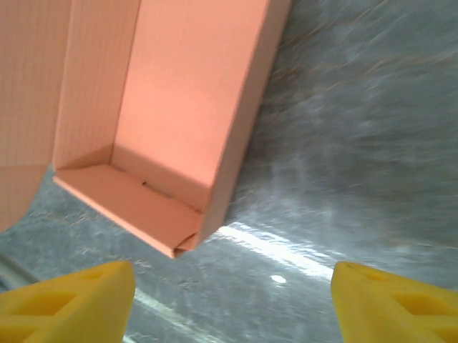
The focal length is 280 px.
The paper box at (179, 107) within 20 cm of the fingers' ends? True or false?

true

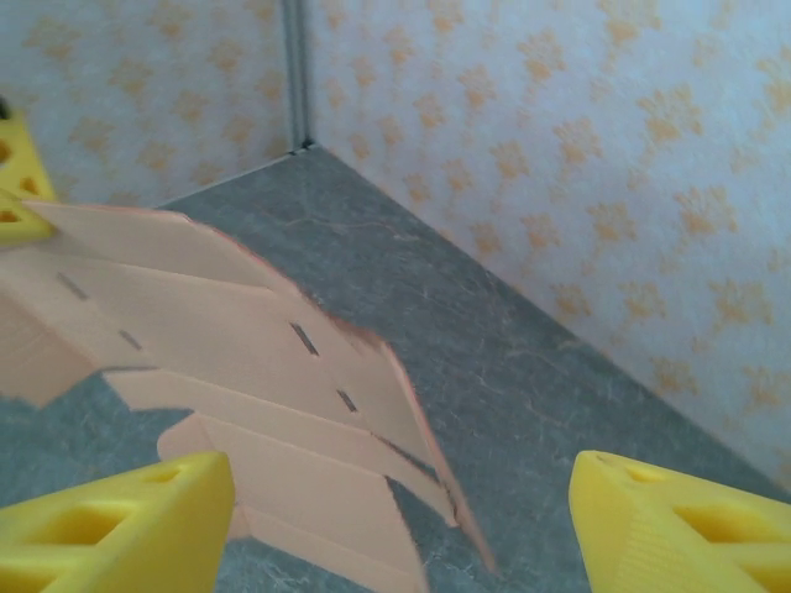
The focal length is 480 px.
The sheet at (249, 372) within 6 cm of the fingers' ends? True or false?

false

